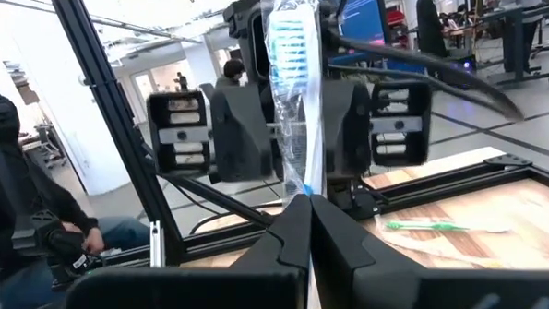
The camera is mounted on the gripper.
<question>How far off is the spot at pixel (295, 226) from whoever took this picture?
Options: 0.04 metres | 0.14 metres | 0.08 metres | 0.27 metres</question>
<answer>0.08 metres</answer>
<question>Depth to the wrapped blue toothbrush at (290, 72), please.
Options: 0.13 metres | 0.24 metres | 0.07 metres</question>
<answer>0.13 metres</answer>
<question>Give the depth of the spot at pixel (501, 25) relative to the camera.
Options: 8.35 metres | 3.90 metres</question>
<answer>3.90 metres</answer>
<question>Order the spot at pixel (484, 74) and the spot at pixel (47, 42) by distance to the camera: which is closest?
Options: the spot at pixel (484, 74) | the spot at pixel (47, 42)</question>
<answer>the spot at pixel (47, 42)</answer>
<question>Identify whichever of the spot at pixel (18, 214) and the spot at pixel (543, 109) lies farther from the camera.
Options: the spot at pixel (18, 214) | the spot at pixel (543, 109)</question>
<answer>the spot at pixel (543, 109)</answer>
